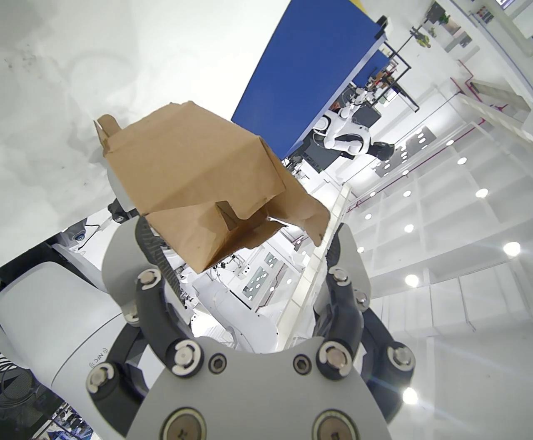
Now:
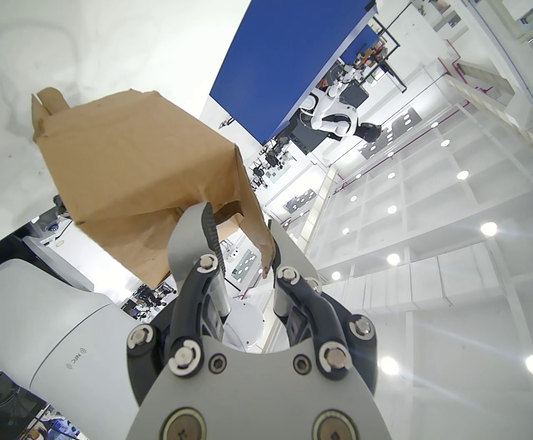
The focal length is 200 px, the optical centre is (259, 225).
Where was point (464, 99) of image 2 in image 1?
[480, 117]
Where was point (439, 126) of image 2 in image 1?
[455, 144]
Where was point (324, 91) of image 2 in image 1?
[336, 112]
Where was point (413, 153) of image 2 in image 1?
[429, 171]
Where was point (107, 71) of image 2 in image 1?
[150, 99]
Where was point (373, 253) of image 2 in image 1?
[390, 274]
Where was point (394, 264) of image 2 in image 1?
[412, 285]
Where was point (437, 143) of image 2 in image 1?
[453, 161]
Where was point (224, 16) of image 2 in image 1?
[248, 51]
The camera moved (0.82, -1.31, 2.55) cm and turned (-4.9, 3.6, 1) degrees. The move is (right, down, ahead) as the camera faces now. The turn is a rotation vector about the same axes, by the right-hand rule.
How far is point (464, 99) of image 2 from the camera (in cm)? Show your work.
In image 1: (480, 117)
Lens distortion: too large to triangulate
Depth by eye: about 584.0 cm
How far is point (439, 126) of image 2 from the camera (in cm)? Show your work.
In image 1: (455, 144)
Lens distortion: too large to triangulate
Depth by eye: about 644.9 cm
